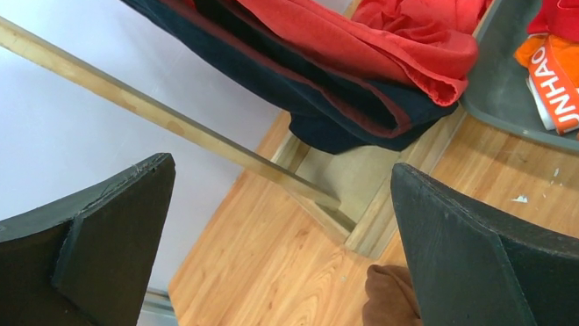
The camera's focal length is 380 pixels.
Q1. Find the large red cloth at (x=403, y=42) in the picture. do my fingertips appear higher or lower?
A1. lower

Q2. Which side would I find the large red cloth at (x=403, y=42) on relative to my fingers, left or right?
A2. right

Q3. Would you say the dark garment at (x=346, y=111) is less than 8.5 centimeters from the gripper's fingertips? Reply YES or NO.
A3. NO

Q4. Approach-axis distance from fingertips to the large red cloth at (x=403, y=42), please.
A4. 18.4 centimeters

